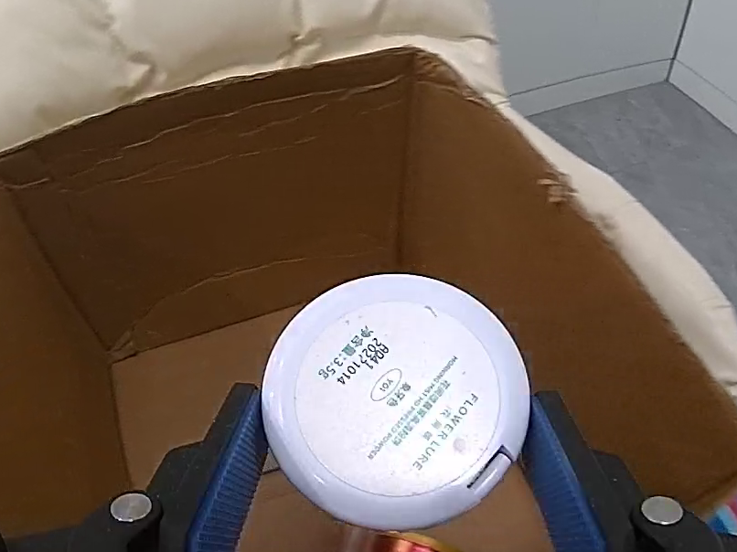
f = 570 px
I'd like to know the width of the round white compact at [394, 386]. 5.5 cm
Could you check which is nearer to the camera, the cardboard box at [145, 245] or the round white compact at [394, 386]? the round white compact
